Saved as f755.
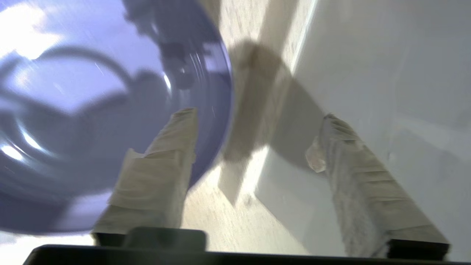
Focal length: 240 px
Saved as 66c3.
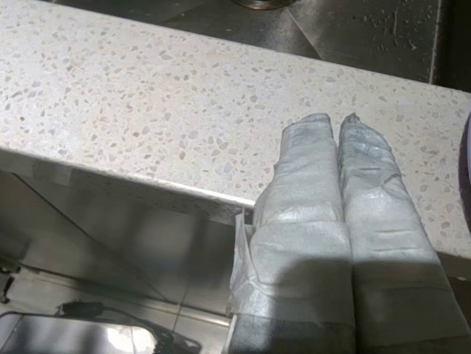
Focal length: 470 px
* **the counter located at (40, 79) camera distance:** 11.1in
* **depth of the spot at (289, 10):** 22.8in
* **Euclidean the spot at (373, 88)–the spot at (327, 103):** 1.2in
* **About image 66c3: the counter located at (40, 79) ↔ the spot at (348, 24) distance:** 15.9in
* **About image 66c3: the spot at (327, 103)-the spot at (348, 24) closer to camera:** the spot at (327, 103)
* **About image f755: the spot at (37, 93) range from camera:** 6.1in
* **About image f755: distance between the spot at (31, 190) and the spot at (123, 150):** 2.6in
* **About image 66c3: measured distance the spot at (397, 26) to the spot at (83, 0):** 15.5in
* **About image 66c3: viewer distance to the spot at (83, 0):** 23.6in
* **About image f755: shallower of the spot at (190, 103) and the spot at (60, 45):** the spot at (60, 45)
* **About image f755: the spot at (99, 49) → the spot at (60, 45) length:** 0.9in
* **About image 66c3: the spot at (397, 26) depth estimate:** 22.0in
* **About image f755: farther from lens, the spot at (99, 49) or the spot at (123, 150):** the spot at (123, 150)
